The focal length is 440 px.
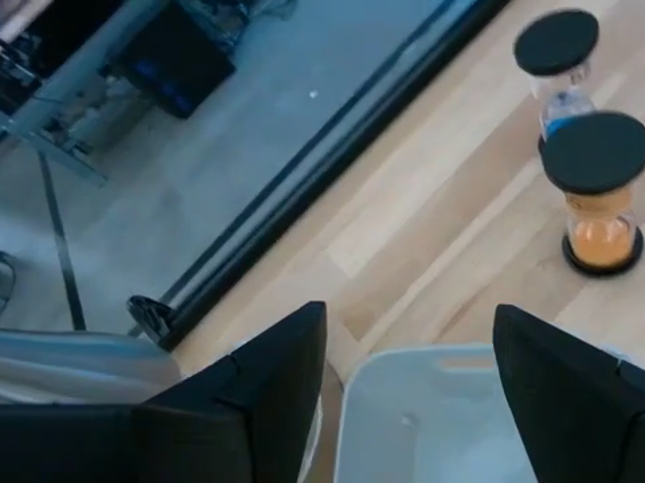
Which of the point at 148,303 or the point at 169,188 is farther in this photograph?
the point at 169,188

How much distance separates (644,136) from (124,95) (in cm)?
322.9

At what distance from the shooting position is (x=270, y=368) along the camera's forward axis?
7.1cm

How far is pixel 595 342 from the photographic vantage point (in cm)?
23.8

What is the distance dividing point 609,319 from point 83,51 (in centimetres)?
287.5

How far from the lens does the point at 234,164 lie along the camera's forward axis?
2.173 metres

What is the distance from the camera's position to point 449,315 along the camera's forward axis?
0.297m

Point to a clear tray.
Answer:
(434, 411)

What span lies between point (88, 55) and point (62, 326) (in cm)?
144.7

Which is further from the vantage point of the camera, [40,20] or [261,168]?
[40,20]

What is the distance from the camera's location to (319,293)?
37.2cm

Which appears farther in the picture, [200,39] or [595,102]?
[200,39]

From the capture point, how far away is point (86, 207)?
284.0 cm

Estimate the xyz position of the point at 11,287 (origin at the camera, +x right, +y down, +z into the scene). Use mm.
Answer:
(-1885, 285, 2841)

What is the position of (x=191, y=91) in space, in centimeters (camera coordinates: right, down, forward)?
(-76.1, -88.0, 265.1)

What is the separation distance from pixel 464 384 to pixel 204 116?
2.593m

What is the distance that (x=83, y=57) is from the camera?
8.162 ft

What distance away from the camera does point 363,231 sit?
14.91 inches
